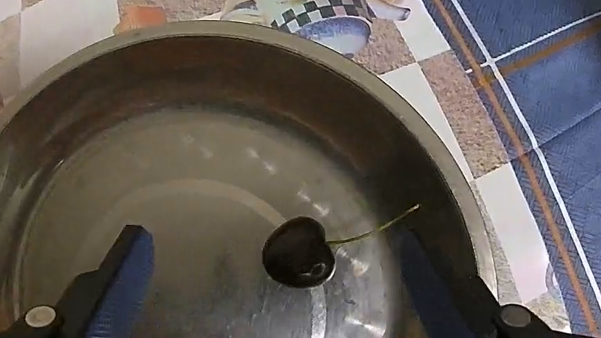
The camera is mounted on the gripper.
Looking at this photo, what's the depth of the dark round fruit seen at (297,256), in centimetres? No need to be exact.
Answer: 15 cm from the camera.
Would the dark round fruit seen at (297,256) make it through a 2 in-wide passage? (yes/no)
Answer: Yes.
